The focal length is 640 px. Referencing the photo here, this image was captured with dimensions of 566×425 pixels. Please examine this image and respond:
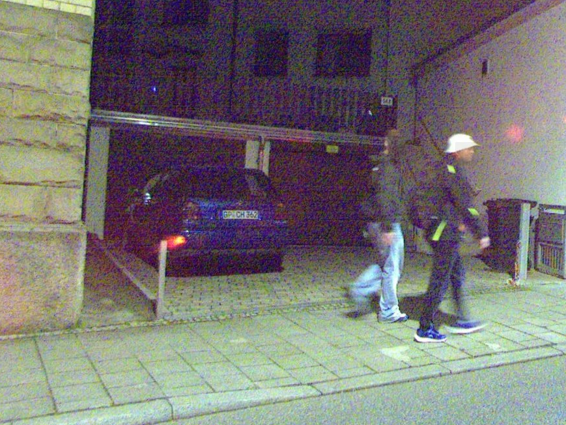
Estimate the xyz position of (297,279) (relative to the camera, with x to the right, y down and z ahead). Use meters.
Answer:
(0.21, 0.80, 8.13)

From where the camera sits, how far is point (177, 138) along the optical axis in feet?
41.7

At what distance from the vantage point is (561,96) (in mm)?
8986

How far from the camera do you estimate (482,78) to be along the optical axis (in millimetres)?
11884

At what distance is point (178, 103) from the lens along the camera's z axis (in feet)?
41.5

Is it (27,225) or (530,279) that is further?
(530,279)

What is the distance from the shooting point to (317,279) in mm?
8104

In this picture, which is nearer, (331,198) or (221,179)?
(221,179)

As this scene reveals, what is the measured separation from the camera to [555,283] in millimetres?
7850

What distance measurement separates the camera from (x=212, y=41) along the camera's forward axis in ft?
63.2

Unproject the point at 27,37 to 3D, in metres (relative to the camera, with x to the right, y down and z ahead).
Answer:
(-2.12, -1.42, 5.69)

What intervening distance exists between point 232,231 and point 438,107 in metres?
7.83

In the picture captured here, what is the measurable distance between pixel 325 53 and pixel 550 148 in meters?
11.6

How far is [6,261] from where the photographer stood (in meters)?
5.73

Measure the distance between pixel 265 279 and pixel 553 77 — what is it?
521 cm

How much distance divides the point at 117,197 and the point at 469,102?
23.0ft

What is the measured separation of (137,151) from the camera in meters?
12.5

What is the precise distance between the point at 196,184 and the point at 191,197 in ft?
0.73

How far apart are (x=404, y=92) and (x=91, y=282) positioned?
1151 centimetres

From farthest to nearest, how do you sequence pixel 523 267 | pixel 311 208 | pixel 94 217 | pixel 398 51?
pixel 398 51 > pixel 311 208 > pixel 94 217 > pixel 523 267

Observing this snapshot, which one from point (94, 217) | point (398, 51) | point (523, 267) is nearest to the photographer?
point (523, 267)

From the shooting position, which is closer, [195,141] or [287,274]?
[287,274]

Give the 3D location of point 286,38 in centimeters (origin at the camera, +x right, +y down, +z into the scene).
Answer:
(13, -493, 1882)
